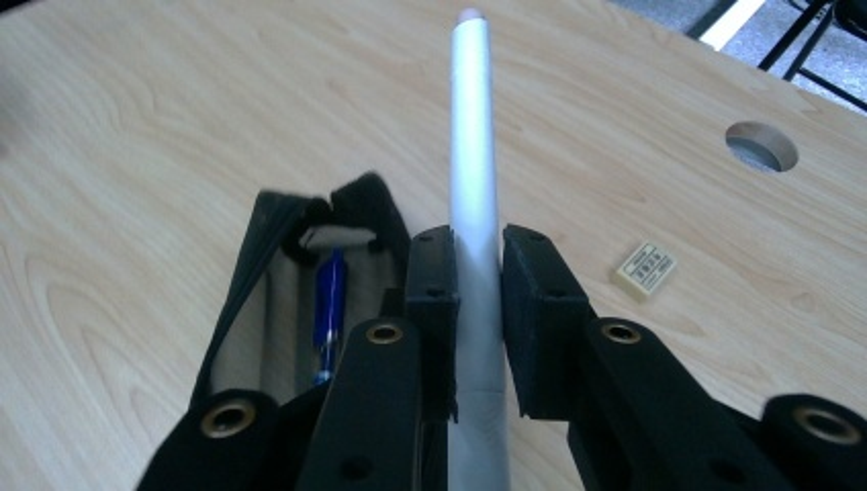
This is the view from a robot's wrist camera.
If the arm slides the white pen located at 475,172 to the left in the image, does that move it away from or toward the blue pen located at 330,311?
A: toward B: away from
A
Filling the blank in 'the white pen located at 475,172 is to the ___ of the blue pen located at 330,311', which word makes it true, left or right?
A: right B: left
A
